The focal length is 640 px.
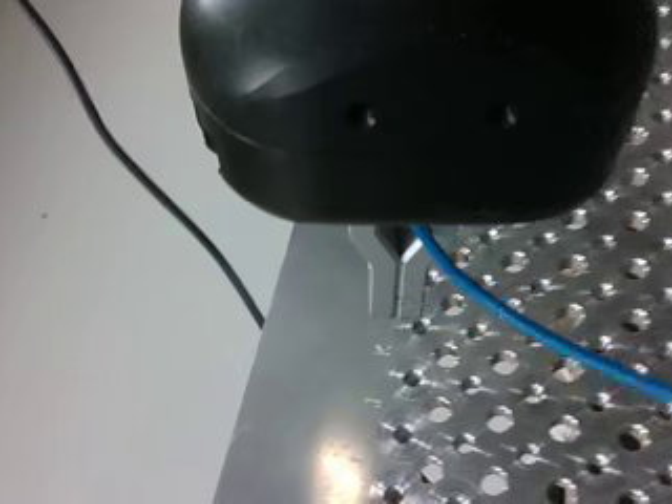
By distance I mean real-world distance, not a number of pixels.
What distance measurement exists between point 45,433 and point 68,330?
17.7 cm

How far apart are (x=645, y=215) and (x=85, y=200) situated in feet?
3.896

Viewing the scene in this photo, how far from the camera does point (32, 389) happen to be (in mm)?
1072

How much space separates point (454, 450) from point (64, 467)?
0.941m

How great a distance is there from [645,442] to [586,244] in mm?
72

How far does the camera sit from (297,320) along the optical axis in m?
0.248

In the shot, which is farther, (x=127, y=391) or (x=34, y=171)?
(x=34, y=171)

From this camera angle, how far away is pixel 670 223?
22.7 cm

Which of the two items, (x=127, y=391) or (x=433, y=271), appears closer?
(x=433, y=271)

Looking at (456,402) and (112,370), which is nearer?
(456,402)

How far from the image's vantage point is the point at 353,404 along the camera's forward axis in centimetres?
22.4

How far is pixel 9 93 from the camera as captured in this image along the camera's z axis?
1497 mm

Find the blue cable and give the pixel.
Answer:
(572, 349)

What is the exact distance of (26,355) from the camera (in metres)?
1.109

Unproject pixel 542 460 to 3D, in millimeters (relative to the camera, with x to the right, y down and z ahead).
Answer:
(65, 66, 198)

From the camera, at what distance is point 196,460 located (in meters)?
0.935

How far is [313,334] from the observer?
24.2 cm

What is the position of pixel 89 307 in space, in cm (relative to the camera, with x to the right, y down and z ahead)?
(-42.9, 9.7, 112.1)
